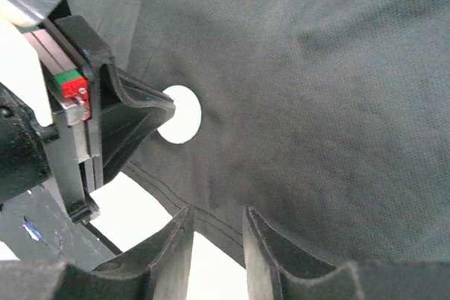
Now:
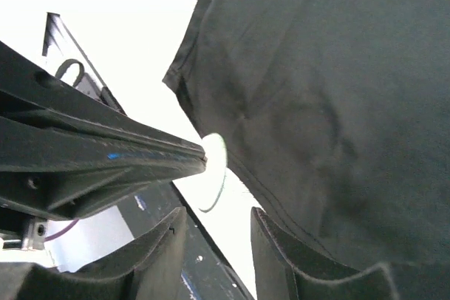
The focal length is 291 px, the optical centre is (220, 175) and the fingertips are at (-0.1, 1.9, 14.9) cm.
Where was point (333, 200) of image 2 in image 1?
[214, 171]
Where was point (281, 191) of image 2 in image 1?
[167, 175]
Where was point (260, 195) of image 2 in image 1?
[149, 185]
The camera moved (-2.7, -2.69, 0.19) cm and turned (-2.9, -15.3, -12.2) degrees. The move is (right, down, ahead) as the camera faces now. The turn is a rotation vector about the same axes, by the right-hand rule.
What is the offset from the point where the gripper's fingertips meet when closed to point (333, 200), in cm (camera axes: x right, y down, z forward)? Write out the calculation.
In image 1: (214, 171)
Lens distortion: small
Without the rotation = (214, 171) rotated by (2.9, 15.3, 12.2) degrees = (295, 163)
Disparity in x = 295 - 333 = -38 px
Pixels from centre = 295 - 220 = 75 px
Depth = (focal length * move right - pixels from centre * move ahead) / disparity = (291 * (-2.7) - 75 * 0.19) / (-38) = (-785.7 - 14.25) / (-38) = -799.95 / (-38) = 21.1 cm
Right of the camera = (x - centre x) * depth / focal length = (333 - 220) * 21.1 / 291 = 8.2 cm
Down from the camera = (y - centre y) * depth / focal length = (200 - 175) * 21.1 / 291 = 1.8 cm
Offset = (right, down, depth) - fingertips = (8.2, 1.8, 21.1) - (-0.1, 1.9, 14.9) = (8.3, -0.1, 6.2) cm
If I closed now, would that point be between the fingertips? no
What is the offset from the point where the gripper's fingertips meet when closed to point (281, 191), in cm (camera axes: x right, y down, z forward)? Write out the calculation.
In image 1: (167, 175)
Lens distortion: small
Without the rotation = (167, 175) rotated by (2.9, 15.3, 12.2) degrees = (248, 158)
Disparity in x = 248 - 281 = -33 px
Pixels from centre = 248 - 220 = 28 px
Depth = (focal length * move right - pixels from centre * move ahead) / disparity = (291 * (-2.7) - 28 * 0.19) / (-33) = (-785.7 - 5.32) / (-33) = -791.02 / (-33) = 24.0 cm
Right of the camera = (x - centre x) * depth / focal length = (281 - 220) * 24.0 / 291 = 5.0 cm
Down from the camera = (y - centre y) * depth / focal length = (191 - 175) * 24.0 / 291 = 1.3 cm
Offset = (right, down, depth) - fingertips = (5.0, 1.3, 24.0) - (-0.1, 1.9, 14.9) = (5.1, -0.6, 9.1) cm
If I closed now, would that point be between the fingertips? no
